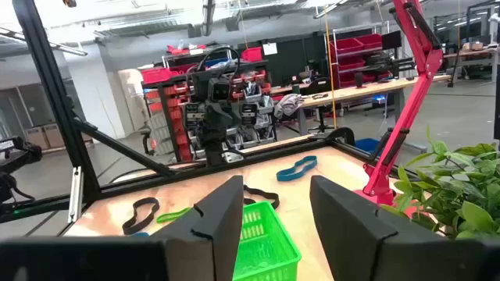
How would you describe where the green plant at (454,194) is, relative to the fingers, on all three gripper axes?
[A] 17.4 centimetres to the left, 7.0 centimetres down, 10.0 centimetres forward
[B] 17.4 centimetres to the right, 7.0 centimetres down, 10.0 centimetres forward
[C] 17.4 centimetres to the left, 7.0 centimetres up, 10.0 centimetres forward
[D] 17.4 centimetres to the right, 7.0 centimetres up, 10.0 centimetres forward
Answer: [B]
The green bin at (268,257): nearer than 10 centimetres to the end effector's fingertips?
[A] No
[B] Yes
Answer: [A]
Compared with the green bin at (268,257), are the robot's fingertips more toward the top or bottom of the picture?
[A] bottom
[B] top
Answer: [B]
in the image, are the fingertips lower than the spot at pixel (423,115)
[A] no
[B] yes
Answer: [B]
